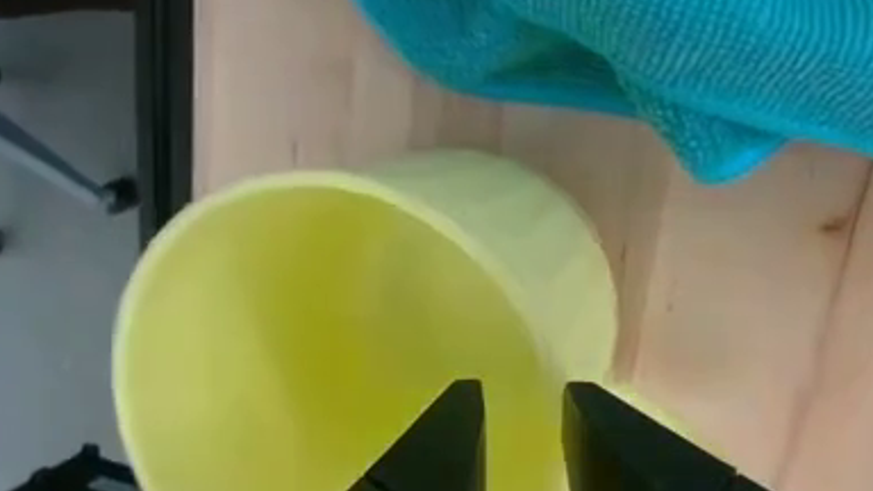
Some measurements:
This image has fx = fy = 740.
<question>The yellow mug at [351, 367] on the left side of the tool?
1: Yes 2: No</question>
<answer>1</answer>
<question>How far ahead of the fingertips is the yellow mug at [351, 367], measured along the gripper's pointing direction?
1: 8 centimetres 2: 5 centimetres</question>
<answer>1</answer>
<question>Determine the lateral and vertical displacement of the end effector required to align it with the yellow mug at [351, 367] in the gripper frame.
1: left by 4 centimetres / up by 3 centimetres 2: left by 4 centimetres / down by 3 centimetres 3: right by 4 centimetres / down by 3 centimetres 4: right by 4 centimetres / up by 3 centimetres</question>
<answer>2</answer>
